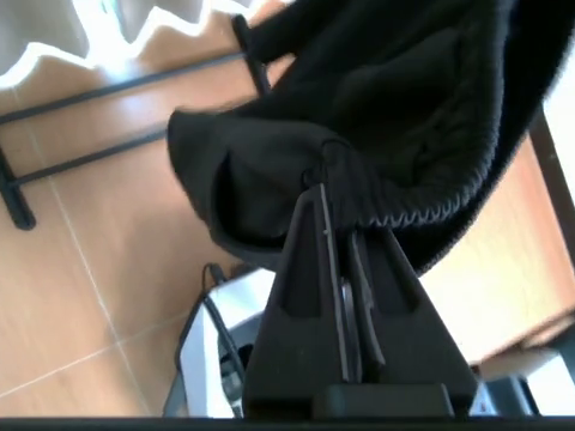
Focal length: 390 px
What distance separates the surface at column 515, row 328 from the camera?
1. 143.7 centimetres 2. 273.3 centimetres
1
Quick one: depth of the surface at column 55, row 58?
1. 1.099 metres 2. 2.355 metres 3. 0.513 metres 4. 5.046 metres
1
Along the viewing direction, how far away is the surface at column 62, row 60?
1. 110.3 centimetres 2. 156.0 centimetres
1
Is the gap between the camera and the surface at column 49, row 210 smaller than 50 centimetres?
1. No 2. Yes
1
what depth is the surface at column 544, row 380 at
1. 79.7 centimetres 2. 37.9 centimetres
2
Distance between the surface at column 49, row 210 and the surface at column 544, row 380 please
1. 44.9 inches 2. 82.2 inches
1
